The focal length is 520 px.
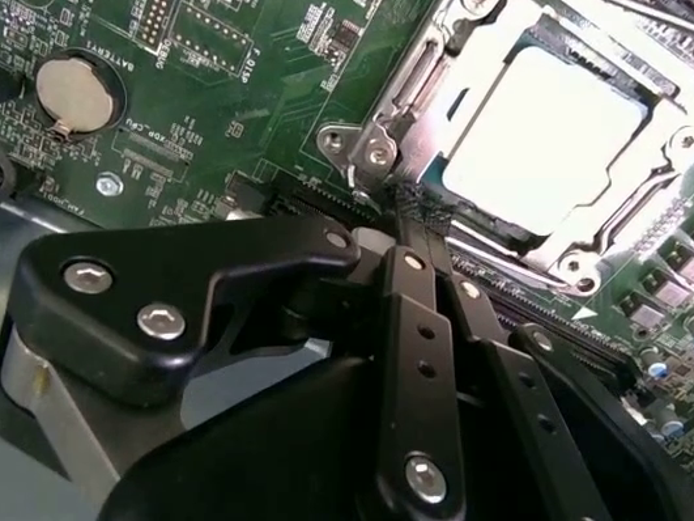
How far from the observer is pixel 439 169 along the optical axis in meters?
0.144

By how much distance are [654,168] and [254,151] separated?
115 millimetres

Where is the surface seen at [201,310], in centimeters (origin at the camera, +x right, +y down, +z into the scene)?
(-2.1, 0.7, 7.8)

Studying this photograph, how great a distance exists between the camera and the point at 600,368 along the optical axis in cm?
18.0

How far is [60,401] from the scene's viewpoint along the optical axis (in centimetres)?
7.1

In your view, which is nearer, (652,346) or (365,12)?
(365,12)

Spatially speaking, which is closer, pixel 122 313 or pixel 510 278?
pixel 122 313

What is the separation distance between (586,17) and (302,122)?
77 mm

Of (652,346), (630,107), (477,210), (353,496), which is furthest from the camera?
(652,346)

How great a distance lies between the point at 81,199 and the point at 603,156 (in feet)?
0.504

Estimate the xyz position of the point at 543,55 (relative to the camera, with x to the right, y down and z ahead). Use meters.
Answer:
(0.048, -0.050, 0.124)

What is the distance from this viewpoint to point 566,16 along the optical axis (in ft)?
0.404

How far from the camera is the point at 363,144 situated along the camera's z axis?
143 millimetres

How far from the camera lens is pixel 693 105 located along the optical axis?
0.133 meters

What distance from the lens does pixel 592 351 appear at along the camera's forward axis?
17.6 cm

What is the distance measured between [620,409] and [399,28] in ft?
0.336

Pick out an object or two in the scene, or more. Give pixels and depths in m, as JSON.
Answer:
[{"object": "thin metal lever rod", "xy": [608, 0], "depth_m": 0.122}, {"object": "cpu cover", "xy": [477, 20], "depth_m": 0.124}]

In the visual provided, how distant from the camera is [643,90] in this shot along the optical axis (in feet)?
0.425
